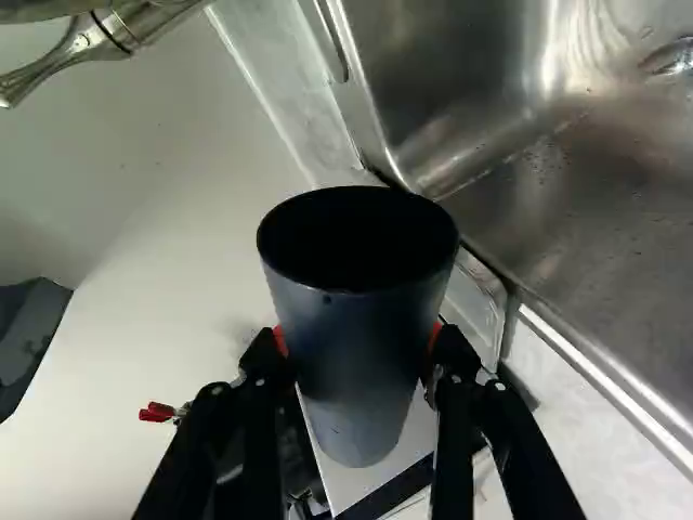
Between the spot at pixel (91, 307) and the spot at pixel (164, 494), which is further from where the shot was taken?
=> Of the two, the spot at pixel (164, 494) and the spot at pixel (91, 307), the farther is the spot at pixel (91, 307).
Tell me how far into the scene the spot at pixel (344, 44) sits, measured from the camera. Use mm.
=> The spot at pixel (344, 44) sits 248 millimeters from the camera.
what is distance of the spot at pixel (331, 139) to the camera
Use mm.
=> The z-distance from the camera to the spot at pixel (331, 139) is 410 millimeters.
What's the range from the camera to the spot at pixel (521, 119)? Use mm.
=> The distance from the camera to the spot at pixel (521, 119) is 305 millimeters.
